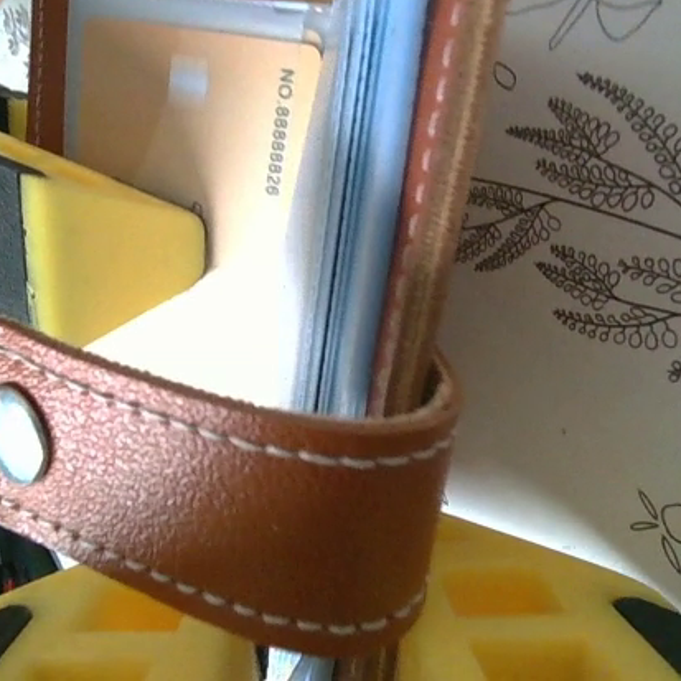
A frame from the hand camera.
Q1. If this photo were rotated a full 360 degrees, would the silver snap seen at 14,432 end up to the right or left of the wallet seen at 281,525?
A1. Left.

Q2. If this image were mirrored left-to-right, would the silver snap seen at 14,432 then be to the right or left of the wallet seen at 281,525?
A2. Right.

